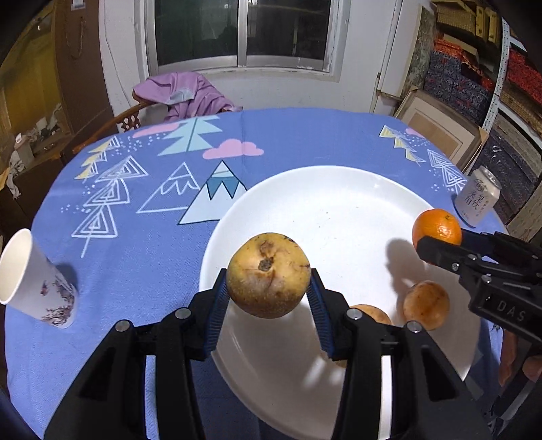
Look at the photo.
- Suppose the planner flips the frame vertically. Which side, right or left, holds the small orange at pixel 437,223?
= right
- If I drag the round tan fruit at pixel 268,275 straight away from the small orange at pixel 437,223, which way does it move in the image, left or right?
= left
